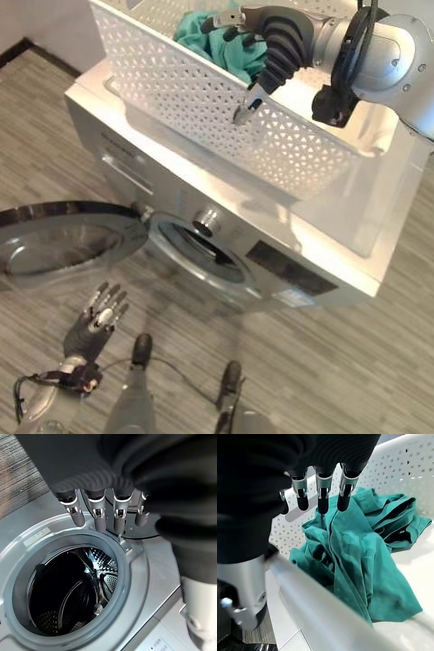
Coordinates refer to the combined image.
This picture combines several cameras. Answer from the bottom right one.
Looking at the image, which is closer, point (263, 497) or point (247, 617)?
point (263, 497)

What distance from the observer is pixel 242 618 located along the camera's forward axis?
0.301 ft

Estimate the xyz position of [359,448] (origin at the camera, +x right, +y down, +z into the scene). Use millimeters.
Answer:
(18, -51, 81)

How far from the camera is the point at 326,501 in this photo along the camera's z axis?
0.584 ft

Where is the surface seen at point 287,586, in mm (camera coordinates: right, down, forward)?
(-21, 24, 76)

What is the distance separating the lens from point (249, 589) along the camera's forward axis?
0.083 meters

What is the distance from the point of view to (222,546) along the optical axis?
68 mm

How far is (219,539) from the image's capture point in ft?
0.211

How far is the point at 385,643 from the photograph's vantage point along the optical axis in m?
0.079

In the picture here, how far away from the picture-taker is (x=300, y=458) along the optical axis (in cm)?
7.3

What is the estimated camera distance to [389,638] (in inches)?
6.85

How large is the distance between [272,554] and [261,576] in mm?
36

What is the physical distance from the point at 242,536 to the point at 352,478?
0.104 m

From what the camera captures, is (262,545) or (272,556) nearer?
(262,545)

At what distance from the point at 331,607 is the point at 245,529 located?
0.051m

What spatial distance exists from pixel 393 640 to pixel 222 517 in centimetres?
21.4
